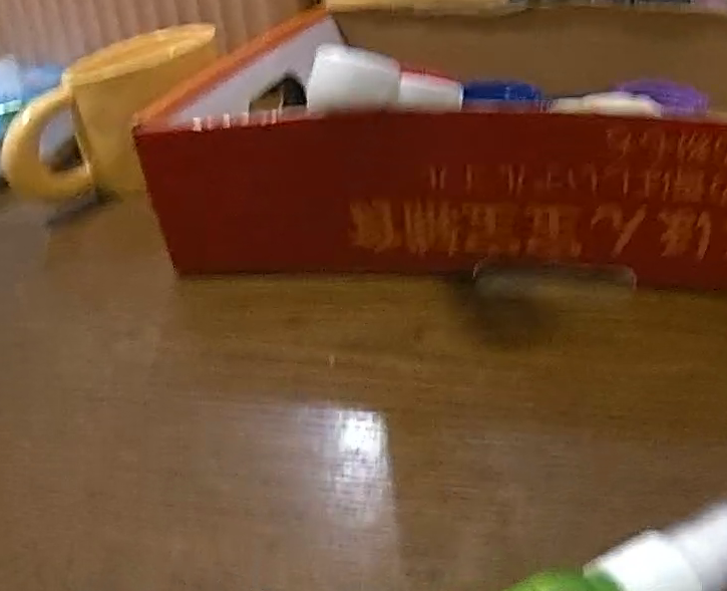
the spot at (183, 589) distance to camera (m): 0.178
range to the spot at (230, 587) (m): 0.177
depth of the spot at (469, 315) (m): 0.262
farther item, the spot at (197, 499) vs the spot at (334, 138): spot at (334, 138)
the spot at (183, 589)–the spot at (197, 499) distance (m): 0.032
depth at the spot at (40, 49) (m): 0.564
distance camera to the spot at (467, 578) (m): 0.168
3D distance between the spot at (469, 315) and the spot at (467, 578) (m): 0.112
